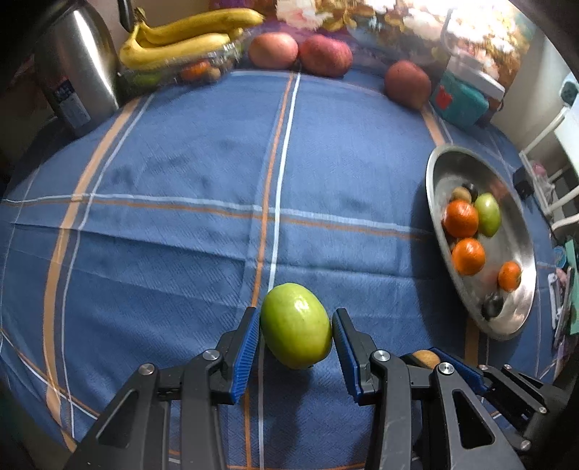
To centre the cloth at (139, 243) in the photo, should the cloth at (139, 243) be slid right or left, as seen from the camera? Answer: Right
Which side edge of the frame is the steel plate at (453, 165) farthest from: right or left? Answer: Left
Would the test x < width / 2 evaluate to true for the steel plate at (453, 165)? Answer: No
